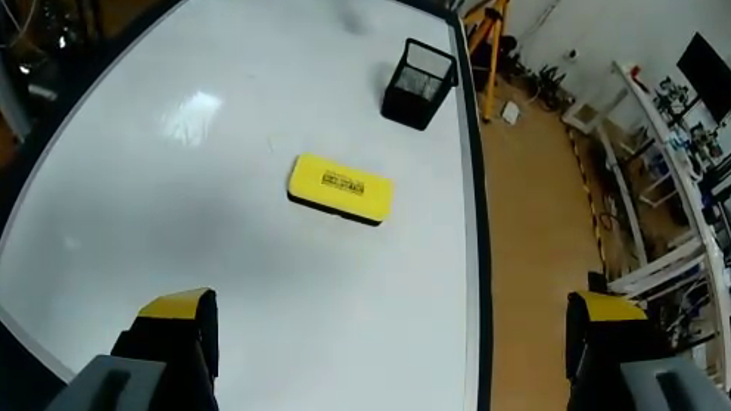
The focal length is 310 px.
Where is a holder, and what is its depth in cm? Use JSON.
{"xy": [416, 84], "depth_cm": 40.0}
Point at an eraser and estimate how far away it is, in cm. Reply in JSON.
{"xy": [339, 187], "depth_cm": 33.1}
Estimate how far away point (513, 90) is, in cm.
231.7
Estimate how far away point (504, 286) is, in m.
1.263
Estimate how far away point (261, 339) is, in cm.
22.7
